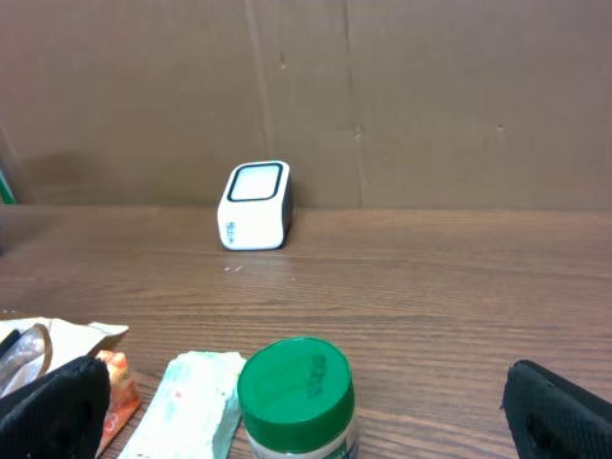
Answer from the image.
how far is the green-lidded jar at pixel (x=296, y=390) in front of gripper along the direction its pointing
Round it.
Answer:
10 centimetres.
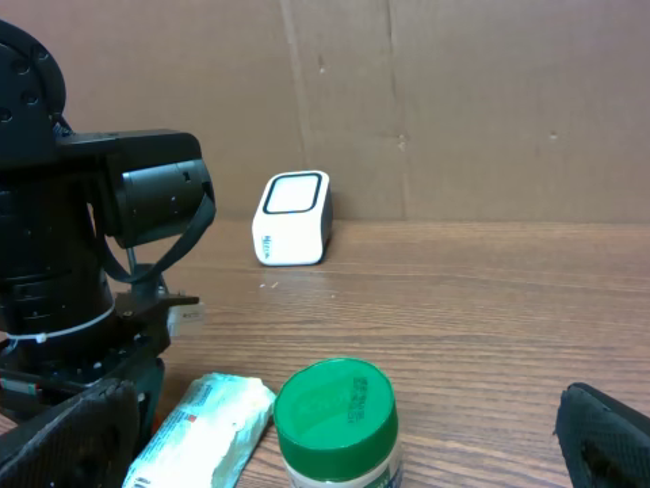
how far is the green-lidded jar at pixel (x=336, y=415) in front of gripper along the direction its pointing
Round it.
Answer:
10 centimetres.
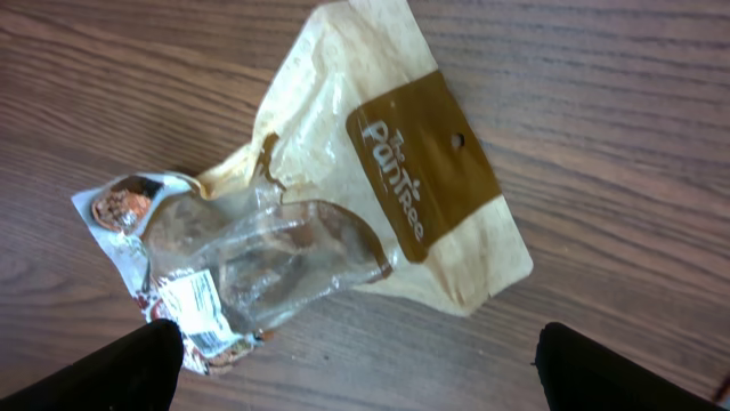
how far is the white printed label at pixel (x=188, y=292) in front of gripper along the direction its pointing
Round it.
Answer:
8 centimetres.
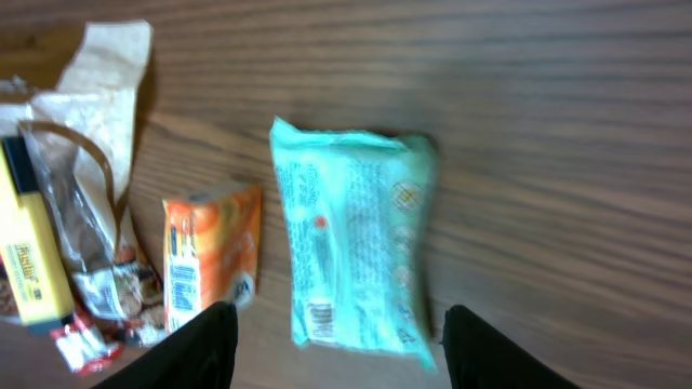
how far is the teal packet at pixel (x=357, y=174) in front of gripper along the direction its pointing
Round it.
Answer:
8 centimetres.
